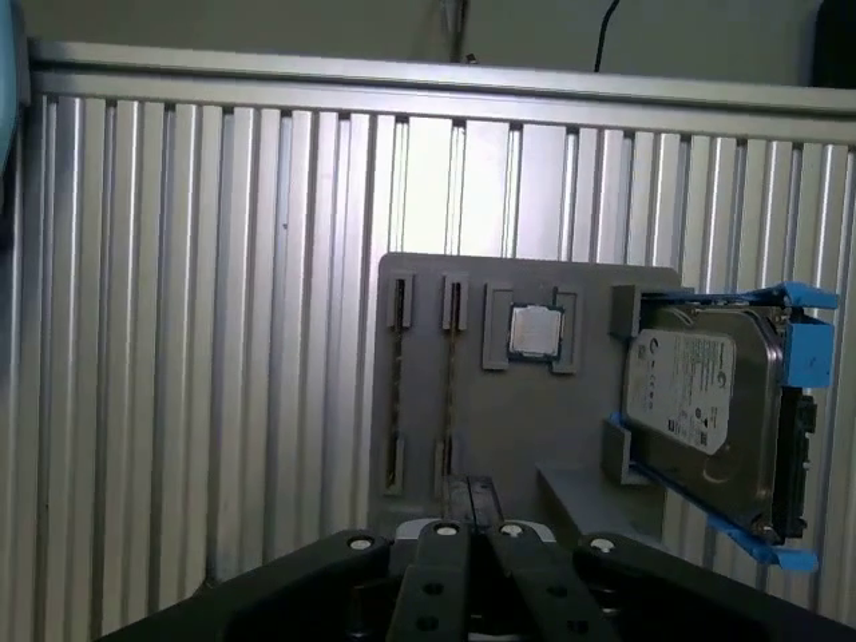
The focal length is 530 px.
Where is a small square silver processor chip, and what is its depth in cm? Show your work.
Pixel: (537, 324)
Endpoints: (533, 358), (538, 305)
Apparent span = √((538 - 533)² + (358 - 305)²) = 53 px
Actual span ≈ 3.5 cm
Distance = focal length · actual span / apparent span = 530 · 3.5 / 53 = 35.0 cm
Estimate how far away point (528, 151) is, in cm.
36.3
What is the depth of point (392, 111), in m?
0.360
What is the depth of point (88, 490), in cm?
36.9
